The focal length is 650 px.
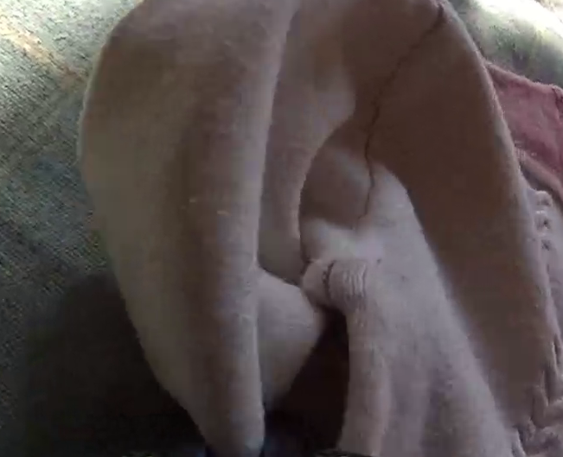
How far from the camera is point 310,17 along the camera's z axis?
151 millimetres

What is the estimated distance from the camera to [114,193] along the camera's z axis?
13.6cm

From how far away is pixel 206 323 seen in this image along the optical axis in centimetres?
12.4

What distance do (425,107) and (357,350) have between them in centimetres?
7.5

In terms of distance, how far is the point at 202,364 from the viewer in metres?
0.123

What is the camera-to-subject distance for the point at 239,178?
0.415 feet

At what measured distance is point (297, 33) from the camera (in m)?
0.149

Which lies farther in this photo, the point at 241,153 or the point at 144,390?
the point at 144,390

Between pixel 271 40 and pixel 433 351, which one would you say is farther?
pixel 433 351

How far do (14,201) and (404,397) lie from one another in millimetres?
117

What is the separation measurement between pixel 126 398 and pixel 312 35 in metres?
0.106

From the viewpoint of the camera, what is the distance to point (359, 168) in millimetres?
179

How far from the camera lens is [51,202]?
175 millimetres

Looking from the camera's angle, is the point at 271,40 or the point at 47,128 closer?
the point at 271,40

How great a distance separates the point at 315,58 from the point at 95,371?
0.100m

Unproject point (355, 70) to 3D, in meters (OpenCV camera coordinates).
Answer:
(0.020, -0.043, 0.170)

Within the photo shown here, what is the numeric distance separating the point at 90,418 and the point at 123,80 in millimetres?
87

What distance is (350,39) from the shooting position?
0.165 m

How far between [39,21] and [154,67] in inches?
3.35

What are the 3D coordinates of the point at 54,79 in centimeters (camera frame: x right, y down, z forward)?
(-7.0, -4.7, 18.9)

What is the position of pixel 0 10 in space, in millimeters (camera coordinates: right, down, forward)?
(-90, -73, 188)
